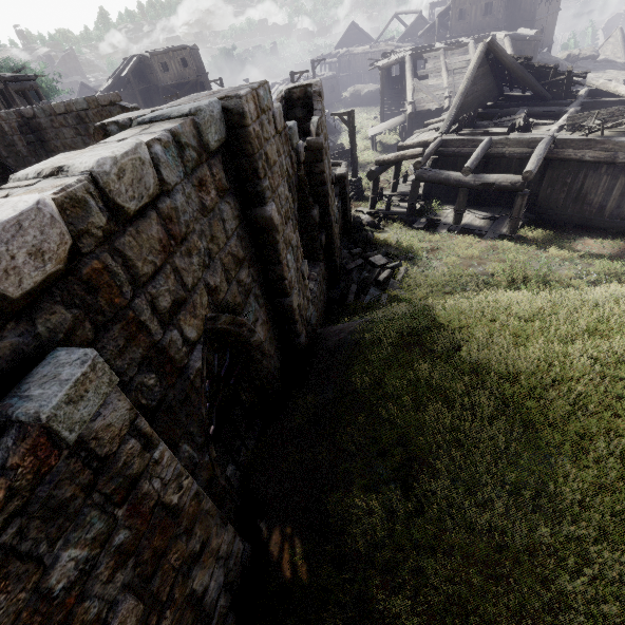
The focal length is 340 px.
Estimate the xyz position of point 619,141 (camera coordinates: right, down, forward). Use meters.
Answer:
(11.27, -6.28, 12.65)

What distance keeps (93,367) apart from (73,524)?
82 centimetres

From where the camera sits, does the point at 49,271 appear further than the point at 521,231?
No

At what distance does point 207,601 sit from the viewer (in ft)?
10.3

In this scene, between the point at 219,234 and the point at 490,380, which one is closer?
the point at 219,234

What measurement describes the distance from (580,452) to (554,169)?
14.9 meters

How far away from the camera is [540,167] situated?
566 inches

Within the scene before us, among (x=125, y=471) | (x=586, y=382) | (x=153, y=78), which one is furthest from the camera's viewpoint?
(x=153, y=78)

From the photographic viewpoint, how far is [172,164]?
3.16 meters

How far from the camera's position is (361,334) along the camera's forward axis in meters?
6.26

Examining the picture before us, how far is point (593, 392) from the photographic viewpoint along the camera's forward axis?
388cm

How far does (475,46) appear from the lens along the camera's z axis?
84.0 ft

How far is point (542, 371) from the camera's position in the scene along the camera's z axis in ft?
13.6

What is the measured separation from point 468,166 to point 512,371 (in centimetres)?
1256

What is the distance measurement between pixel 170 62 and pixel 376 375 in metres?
46.6

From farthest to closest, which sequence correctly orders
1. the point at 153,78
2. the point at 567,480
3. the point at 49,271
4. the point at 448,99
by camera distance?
the point at 153,78
the point at 448,99
the point at 567,480
the point at 49,271

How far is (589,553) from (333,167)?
14.8m

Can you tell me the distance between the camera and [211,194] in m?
3.87

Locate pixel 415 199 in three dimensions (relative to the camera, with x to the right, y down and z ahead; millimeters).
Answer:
(4974, -5516, 16456)

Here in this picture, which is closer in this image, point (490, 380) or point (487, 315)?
point (490, 380)

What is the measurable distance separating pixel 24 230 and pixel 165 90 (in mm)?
48963

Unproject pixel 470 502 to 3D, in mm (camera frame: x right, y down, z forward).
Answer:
(1571, 1890, 3440)

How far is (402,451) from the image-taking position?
13.3ft
